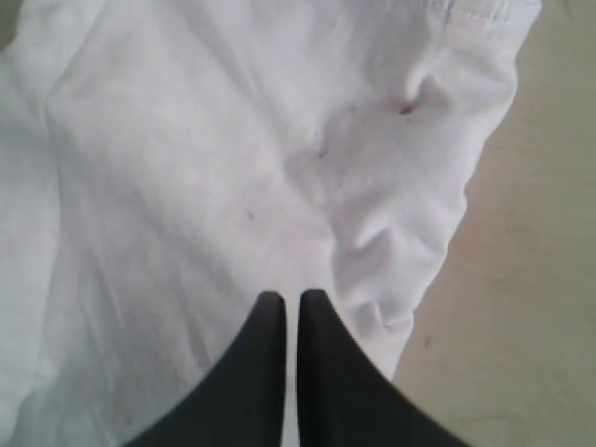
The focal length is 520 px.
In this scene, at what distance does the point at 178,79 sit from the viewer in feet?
0.699

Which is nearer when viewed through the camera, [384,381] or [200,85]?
[384,381]

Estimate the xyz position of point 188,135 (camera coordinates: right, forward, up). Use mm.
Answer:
(-45, 212, 36)

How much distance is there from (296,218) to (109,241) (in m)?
0.081

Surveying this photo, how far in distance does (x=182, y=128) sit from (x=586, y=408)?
191 mm

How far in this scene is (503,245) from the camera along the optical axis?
0.209 m

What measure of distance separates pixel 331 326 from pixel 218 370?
0.024m

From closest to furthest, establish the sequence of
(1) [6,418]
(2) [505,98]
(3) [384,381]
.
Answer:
1. (3) [384,381]
2. (2) [505,98]
3. (1) [6,418]

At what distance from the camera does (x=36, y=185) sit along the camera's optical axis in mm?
213

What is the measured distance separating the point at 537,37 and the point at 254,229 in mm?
135

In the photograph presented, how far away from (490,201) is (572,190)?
29 mm

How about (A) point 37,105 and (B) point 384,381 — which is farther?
(A) point 37,105

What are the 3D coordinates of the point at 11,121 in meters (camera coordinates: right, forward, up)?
(-0.110, 0.196, 0.039)

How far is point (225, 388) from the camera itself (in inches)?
3.09

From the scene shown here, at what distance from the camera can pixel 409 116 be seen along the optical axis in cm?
18.8

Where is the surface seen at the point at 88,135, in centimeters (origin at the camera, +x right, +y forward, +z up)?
(-8.2, 20.1, 3.4)

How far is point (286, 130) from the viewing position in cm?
19.8

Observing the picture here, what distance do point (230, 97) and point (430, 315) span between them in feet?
0.399

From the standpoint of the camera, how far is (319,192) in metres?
0.203

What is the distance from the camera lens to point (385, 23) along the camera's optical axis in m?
0.185

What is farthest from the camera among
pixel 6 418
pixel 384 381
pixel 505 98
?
pixel 6 418

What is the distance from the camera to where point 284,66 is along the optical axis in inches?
7.88
